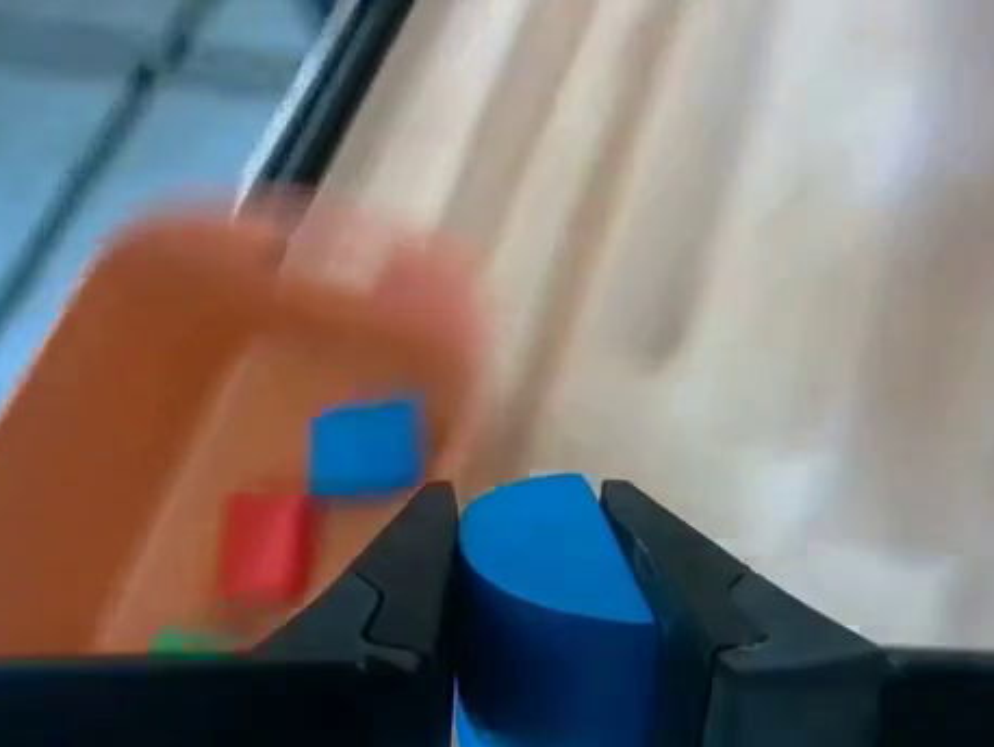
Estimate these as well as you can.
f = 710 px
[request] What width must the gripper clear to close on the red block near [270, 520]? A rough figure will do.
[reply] 3 centimeters
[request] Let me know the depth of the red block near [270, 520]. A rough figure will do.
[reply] 25 centimeters
